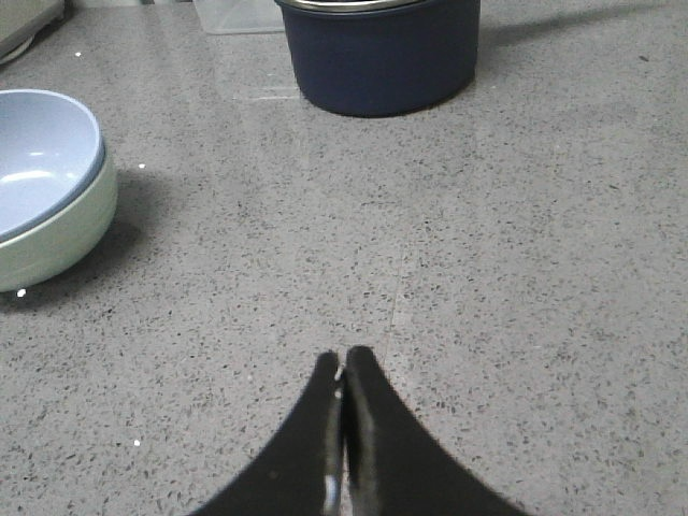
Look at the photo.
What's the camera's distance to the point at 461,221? 323mm
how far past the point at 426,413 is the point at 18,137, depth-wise 134mm
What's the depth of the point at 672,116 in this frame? 370mm
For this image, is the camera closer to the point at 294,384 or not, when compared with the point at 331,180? yes
